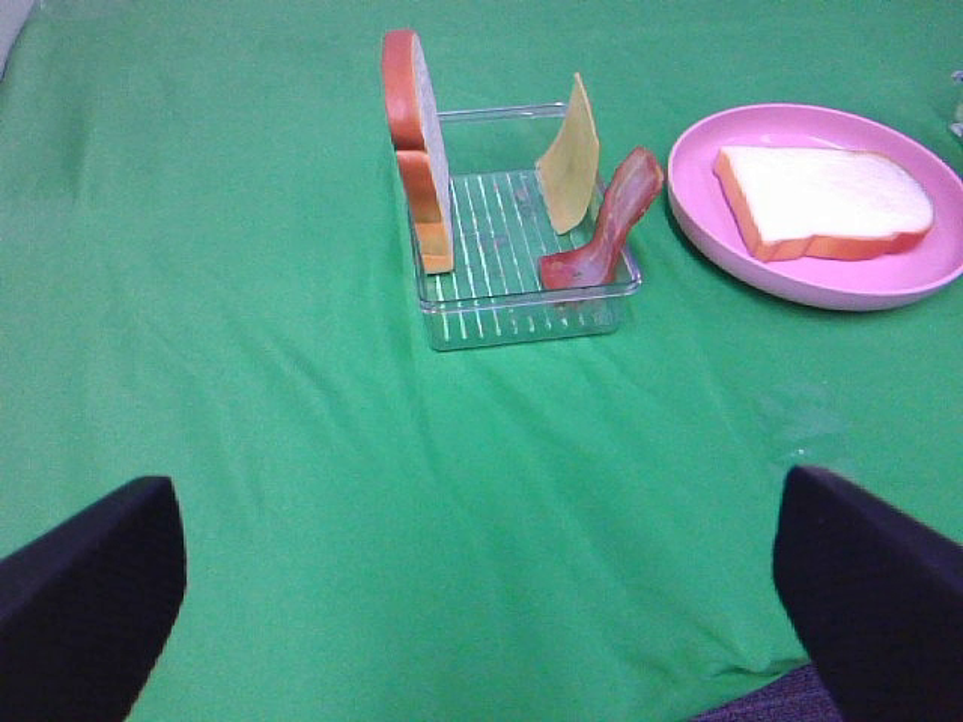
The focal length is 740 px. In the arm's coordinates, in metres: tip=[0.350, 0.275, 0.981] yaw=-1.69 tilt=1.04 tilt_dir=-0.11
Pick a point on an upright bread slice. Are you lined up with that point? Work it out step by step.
Upright bread slice: at (414, 151)
Going straight down, the gripper lands: below the image
Gap right in the image ≈ -0.035 m
Gap up in the image ≈ 0.301 m
Image right, in the arm's axes = (cos(yaw), sin(yaw)) = (cos(-1.69), sin(-1.69)) = (-0.119, -0.993)
Image up, in the arm's axes = (-sin(yaw), cos(yaw)) = (0.993, -0.119)
Move = gap right * image right + gap up * image up = -0.035 * (-0.119, -0.993) + 0.301 * (0.993, -0.119) = (0.303, -0.001) m
New position = tip + move = (0.350, 0.275) + (0.303, -0.001) = (0.653, 0.274) m
Length of the move = sqrt(0.303^2 + (-0.001)^2) = 0.303 m
Lined up (within 0.02 m)? 0.303 >= 0.02, so no
